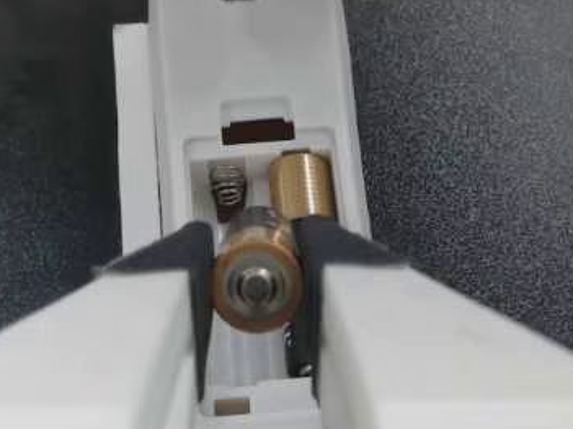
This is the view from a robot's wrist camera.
**I'd like the distance from the camera to point (453,119). I need it in mm.**
About 259 millimetres.

**how about the contact spring, is it farther than 300 millimetres from the camera
Answer yes or no.**
No.

**Let me check the distance from point (528,283) to point (69,131). I need it in mm.**
About 116 millimetres.

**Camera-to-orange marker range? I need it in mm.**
I can't spot any orange marker.

